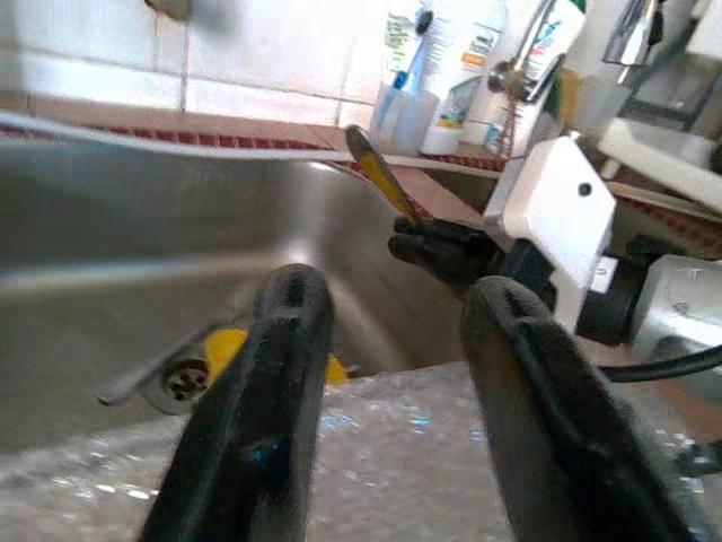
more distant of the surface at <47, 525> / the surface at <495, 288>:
The surface at <47, 525>.
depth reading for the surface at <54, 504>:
129 millimetres.
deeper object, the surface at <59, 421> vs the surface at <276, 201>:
The surface at <276, 201>.
